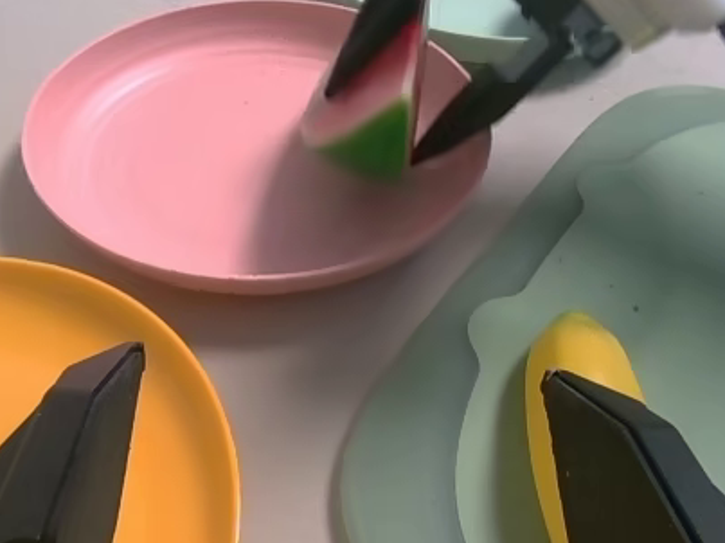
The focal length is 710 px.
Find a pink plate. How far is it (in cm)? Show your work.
Pixel: (196, 160)
Edge pixels: (22, 147), (490, 147)
Apparent size = 490 - 22 = 468 px
Actual size: about 19.6 cm
Distance from the camera = focal length * actual size / apparent size = 710 * 19.6 / 468 = 29.7 cm
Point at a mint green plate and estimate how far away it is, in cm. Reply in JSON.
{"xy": [475, 4], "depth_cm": 39.8}
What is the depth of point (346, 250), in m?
0.286
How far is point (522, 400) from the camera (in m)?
0.241
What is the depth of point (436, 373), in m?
0.252
